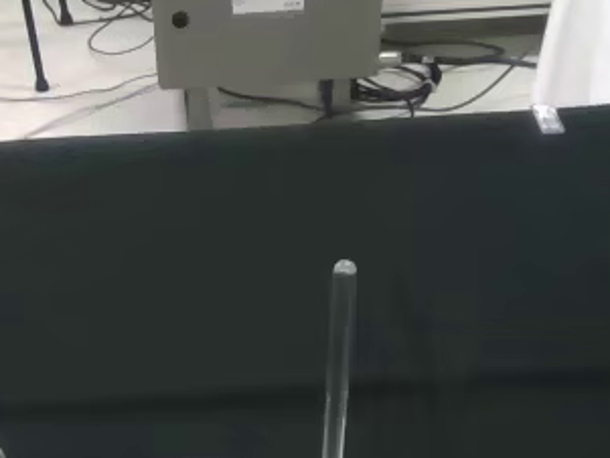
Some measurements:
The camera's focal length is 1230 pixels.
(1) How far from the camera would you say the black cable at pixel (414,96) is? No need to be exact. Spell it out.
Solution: Two thousand six hundred thirty-seven millimetres
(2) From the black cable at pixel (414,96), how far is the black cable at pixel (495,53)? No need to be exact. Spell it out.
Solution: Two hundred eighty-four millimetres
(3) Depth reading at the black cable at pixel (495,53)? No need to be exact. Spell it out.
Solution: Two thousand seven hundred eighty-six millimetres
